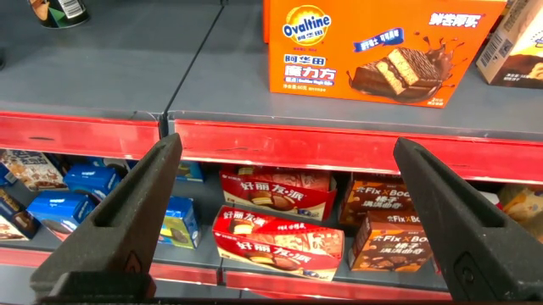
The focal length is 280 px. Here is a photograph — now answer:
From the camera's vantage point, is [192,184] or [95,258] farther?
[192,184]

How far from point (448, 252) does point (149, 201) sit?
0.10 meters

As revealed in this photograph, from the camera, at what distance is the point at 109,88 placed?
0.30 metres

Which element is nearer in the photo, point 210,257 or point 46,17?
point 46,17

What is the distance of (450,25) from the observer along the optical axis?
20.7cm

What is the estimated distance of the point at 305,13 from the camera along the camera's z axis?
22.0 centimetres

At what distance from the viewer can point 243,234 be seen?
0.50 m

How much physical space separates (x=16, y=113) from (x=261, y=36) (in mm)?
289

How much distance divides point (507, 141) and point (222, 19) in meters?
0.38

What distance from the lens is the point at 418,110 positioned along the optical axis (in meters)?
0.26

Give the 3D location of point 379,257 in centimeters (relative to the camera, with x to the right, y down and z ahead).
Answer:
(19.5, 18.9, 49.3)

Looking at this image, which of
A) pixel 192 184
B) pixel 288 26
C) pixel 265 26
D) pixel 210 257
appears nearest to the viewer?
pixel 288 26

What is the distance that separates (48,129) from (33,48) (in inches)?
6.49

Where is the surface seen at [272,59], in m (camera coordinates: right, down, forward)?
(0.002, -0.085, 0.257)

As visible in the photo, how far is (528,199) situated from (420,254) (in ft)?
0.80

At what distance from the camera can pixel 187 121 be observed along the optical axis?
0.26m

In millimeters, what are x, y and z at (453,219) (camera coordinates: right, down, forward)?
(55, 20, 82)

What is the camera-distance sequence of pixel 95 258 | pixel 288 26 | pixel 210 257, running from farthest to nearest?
pixel 210 257
pixel 288 26
pixel 95 258

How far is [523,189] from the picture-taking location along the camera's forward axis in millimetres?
519

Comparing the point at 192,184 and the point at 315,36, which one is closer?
the point at 315,36

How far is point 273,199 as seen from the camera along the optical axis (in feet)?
2.00

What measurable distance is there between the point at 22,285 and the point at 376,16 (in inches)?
50.03

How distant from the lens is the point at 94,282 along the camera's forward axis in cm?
6.0
